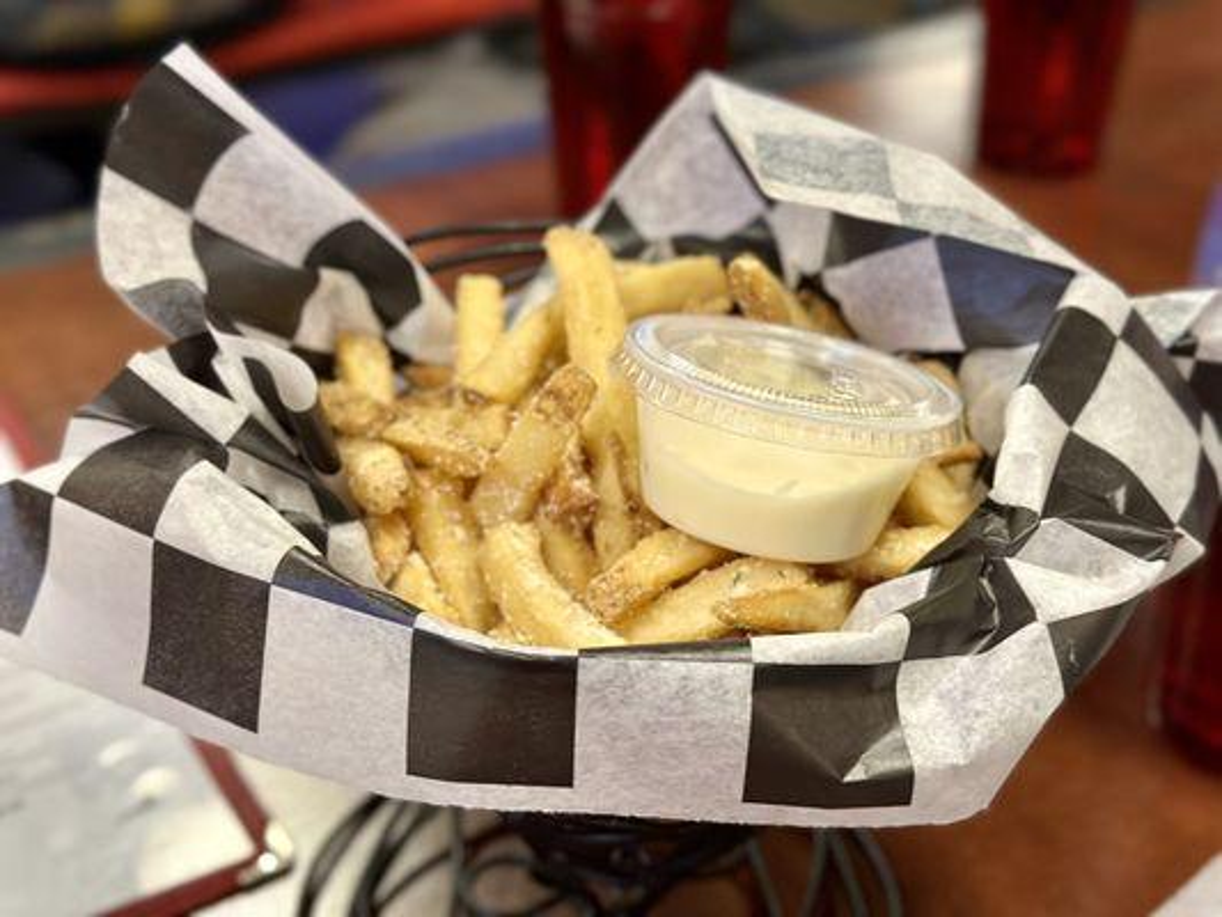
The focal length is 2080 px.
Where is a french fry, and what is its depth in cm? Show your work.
Position in the image: (594, 328)
Endpoints: (567, 228), (633, 489)
Size in the image = sqrt((633 - 567)^2 + (489 - 228)^2) = 269 px
Actual size: about 5.8 cm
Distance from the camera = focal length * actual size / size in the image = 2080 * 5.8 / 269 = 44.8 cm
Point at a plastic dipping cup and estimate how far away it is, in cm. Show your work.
Position in the image: (780, 434)
Endpoints: (638, 406), (954, 443)
Size in the image = sqrt((954 - 638)^2 + (443 - 406)^2) = 318 px
Actual size: about 6.2 cm
Distance from the camera = focal length * actual size / size in the image = 2080 * 6.2 / 318 = 40.6 cm
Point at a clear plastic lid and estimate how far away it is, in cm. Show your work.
Position in the image: (792, 388)
Endpoints: (622, 351), (961, 425)
Size in the image = sqrt((961 - 622)^2 + (425 - 351)^2) = 347 px
Actual size: about 7.0 cm
Distance from the camera = focal length * actual size / size in the image = 2080 * 7.0 / 347 = 42.0 cm
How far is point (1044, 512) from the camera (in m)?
0.39
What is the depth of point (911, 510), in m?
0.42
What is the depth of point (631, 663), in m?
0.35
